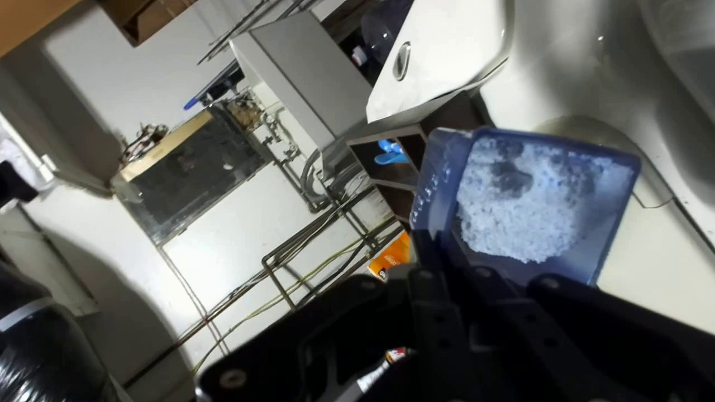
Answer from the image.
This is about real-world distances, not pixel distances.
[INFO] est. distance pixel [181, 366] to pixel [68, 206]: 1.35 metres
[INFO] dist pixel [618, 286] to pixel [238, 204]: 2.62 metres
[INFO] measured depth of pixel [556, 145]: 0.15 metres
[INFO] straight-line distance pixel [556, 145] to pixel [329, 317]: 0.10 metres
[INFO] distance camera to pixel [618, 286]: 0.33 metres
